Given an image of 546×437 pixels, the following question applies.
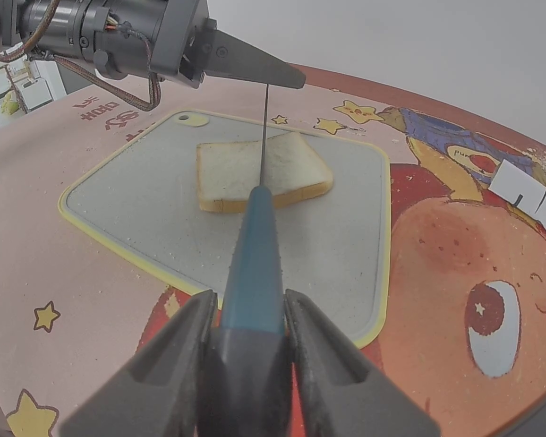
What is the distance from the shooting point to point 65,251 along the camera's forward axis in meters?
0.144

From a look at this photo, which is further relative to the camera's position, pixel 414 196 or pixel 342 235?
pixel 414 196

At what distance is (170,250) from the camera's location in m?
0.152

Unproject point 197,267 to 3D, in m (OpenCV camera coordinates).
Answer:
(-0.045, 0.031, 0.146)

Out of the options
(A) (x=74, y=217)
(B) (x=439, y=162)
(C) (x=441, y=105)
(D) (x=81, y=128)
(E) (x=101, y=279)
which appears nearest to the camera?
(E) (x=101, y=279)

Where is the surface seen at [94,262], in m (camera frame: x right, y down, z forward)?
(-0.117, 0.034, 0.141)

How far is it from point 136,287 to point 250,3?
56.5cm

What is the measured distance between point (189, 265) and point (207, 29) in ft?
0.485

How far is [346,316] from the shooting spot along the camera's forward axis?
0.130 metres

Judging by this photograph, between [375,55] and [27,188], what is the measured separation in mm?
547

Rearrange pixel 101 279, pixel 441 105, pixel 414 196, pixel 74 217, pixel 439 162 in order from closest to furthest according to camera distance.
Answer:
pixel 101 279
pixel 74 217
pixel 414 196
pixel 439 162
pixel 441 105

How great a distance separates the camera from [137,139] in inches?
9.26

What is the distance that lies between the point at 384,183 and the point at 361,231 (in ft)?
0.207

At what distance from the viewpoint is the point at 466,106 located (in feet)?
1.108

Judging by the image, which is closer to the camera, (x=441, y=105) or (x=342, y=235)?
(x=342, y=235)

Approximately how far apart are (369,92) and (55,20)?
0.417 meters

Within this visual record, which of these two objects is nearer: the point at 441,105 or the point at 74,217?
the point at 74,217

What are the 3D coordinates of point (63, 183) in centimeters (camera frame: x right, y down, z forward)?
(-20.2, -2.5, 18.7)

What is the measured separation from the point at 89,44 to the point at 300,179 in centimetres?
17.5

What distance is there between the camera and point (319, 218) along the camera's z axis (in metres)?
0.174

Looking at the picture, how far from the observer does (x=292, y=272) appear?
14.7cm

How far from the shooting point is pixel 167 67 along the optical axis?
0.099 metres

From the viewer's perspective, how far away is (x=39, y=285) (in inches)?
4.86
